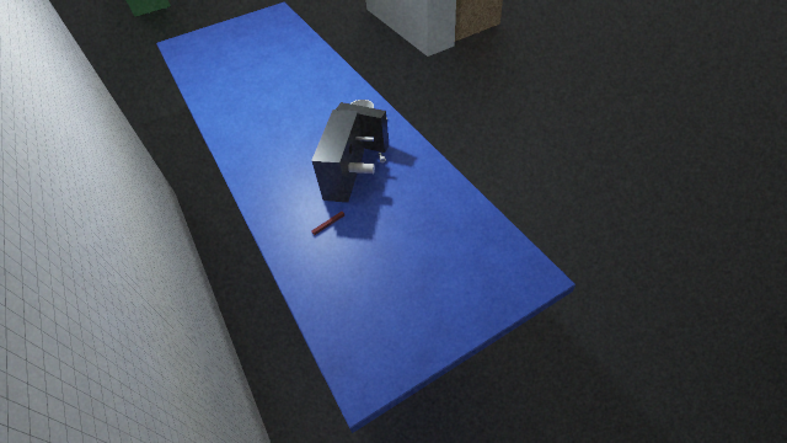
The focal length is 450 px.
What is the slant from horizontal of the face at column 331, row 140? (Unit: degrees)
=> 0 degrees
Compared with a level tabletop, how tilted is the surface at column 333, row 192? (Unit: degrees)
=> 90 degrees
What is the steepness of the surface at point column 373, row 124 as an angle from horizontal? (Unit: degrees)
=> 90 degrees
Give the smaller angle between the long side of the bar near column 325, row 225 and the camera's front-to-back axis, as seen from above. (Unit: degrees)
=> 55 degrees
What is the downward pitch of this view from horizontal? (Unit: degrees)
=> 51 degrees
